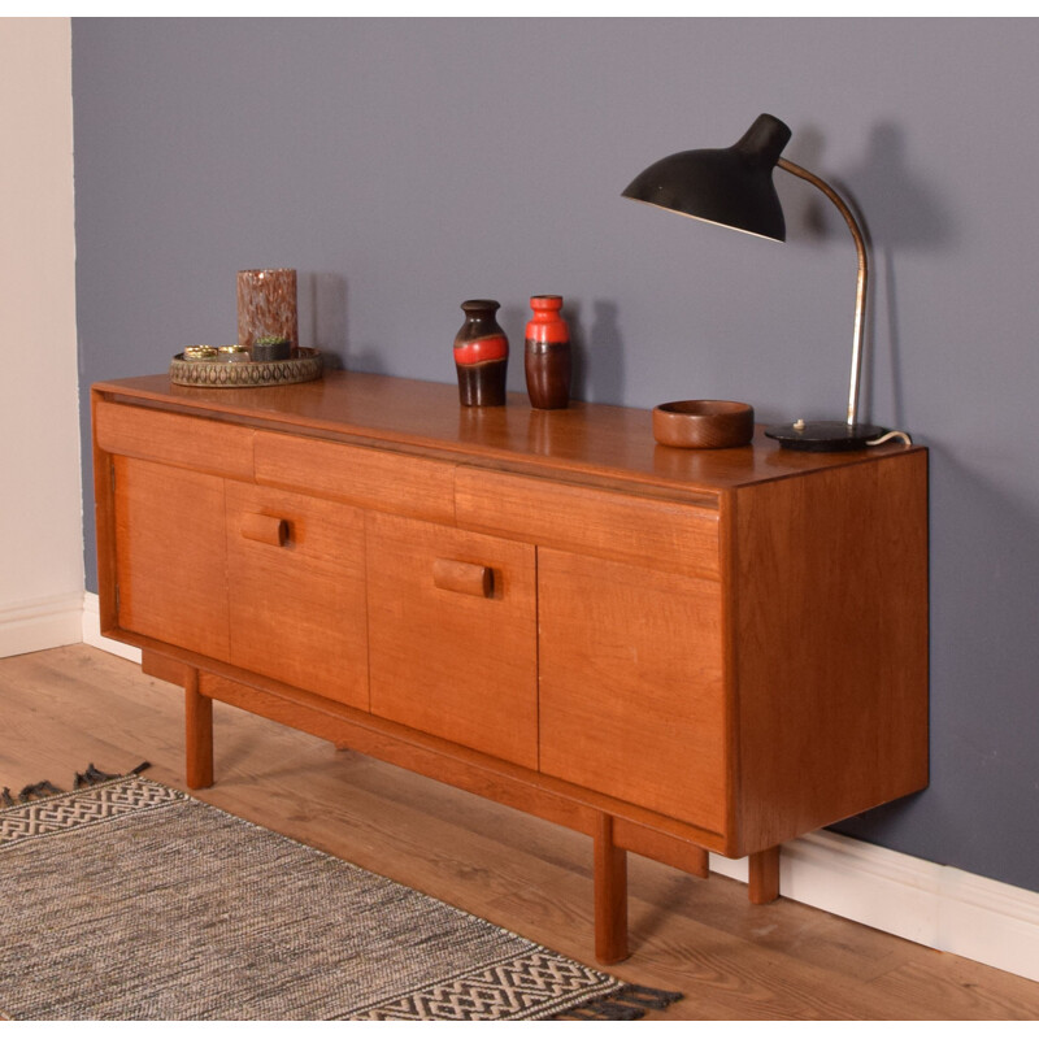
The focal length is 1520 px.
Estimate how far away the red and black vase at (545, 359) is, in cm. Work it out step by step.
Opposite edges: (548, 295), (548, 410)
Actual size ≈ 20.2 cm
Apparent size = 410 - 295 = 115 px
Depth = focal length · actual size / apparent size = 1520 · 20.2 / 115 = 267.0 cm
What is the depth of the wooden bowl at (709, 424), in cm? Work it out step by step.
Opposite edges: (651, 424), (754, 424)
Actual size ≈ 15.4 cm
Apparent size = 754 - 651 = 103 px
Depth = focal length · actual size / apparent size = 1520 · 15.4 / 103 = 227.3 cm
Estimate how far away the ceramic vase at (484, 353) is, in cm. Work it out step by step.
Opposite edges: (481, 299), (481, 407)
Actual size ≈ 19.6 cm
Apparent size = 407 - 299 = 108 px
Depth = focal length · actual size / apparent size = 1520 · 19.6 / 108 = 275.9 cm
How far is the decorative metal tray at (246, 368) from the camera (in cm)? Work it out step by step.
Opposite edges: (168, 373), (323, 365)
Actual size ≈ 31.6 cm
Apparent size = √((323 - 168)² + (373 - 365)²) = 155 px
Depth = focal length · actual size / apparent size = 1520 · 31.6 / 155 = 309.9 cm
